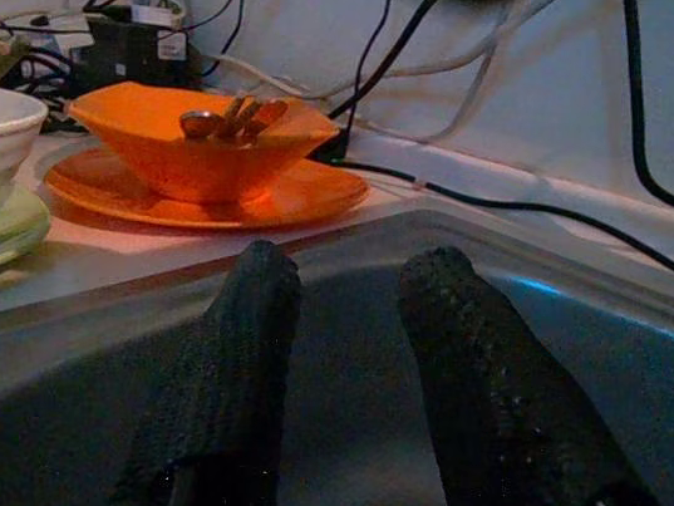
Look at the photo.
| range the spot at (x=477, y=403) to the orange bowl seen at (x=201, y=148) | 24.4cm |
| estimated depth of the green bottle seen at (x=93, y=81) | Can't see any green bottle |
